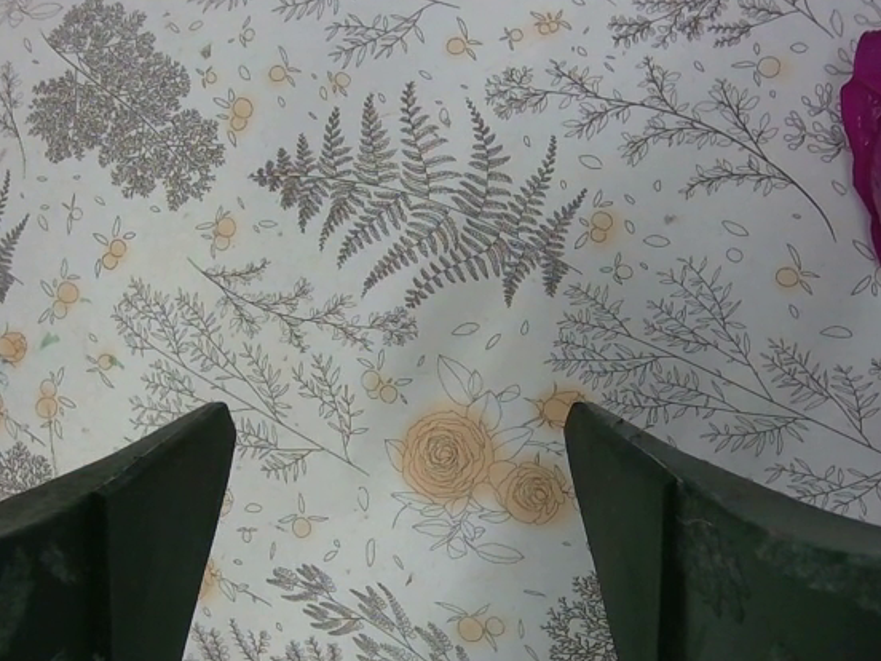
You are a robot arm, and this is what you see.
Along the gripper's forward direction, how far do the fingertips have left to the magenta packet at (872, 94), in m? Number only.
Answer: 0.131
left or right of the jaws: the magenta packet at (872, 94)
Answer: right
